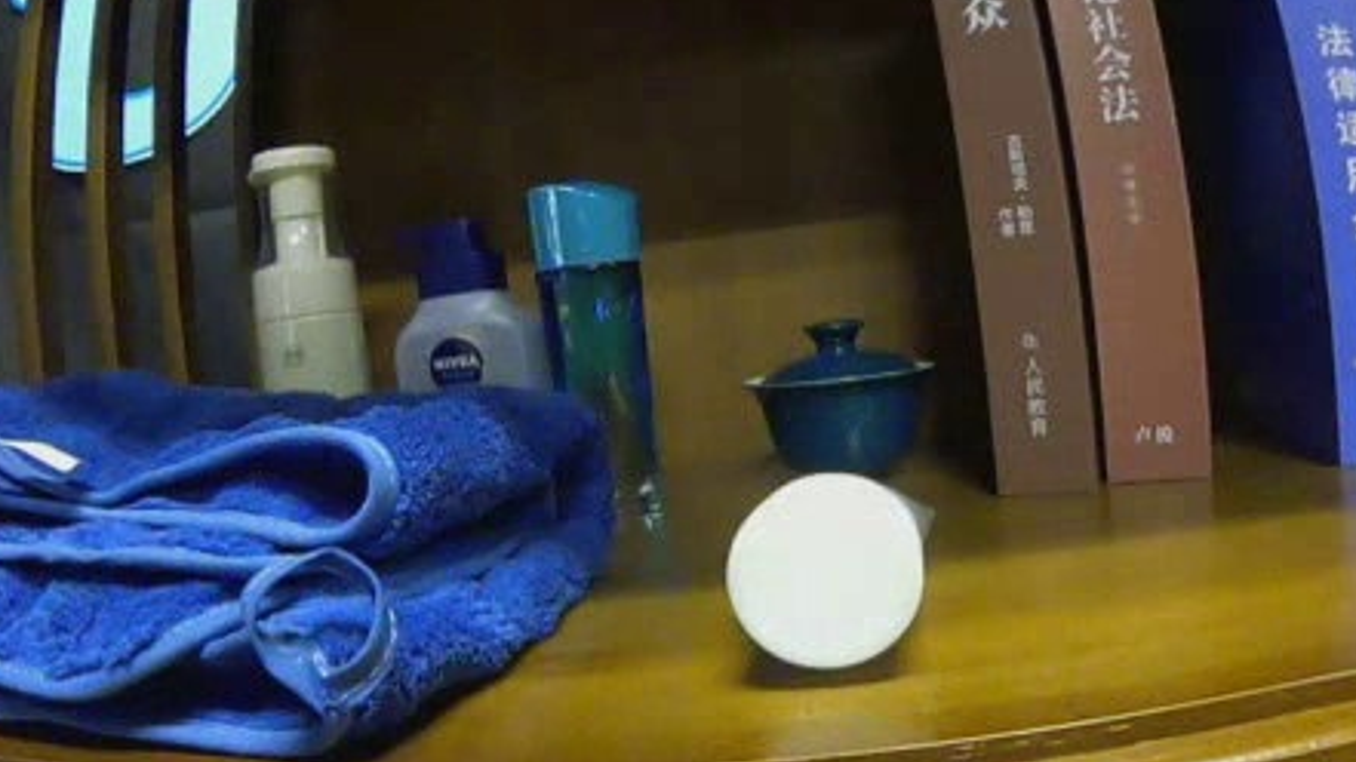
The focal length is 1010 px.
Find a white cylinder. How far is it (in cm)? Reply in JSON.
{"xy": [822, 569], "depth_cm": 17.9}
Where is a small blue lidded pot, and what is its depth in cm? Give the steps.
Location: (840, 404)
Endpoints: (783, 370), (912, 448)
Size in the image = √((912 - 783)² + (448 - 370)²) = 151 px
Physical size ≈ 6.0 cm
Depth = focal length × physical size / size in the image = 1010 × 6.0 / 151 = 40.1 cm
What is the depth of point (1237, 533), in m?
0.249
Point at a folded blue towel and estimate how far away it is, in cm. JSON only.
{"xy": [219, 563], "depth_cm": 16.2}
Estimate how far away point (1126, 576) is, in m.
0.226
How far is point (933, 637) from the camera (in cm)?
19.9
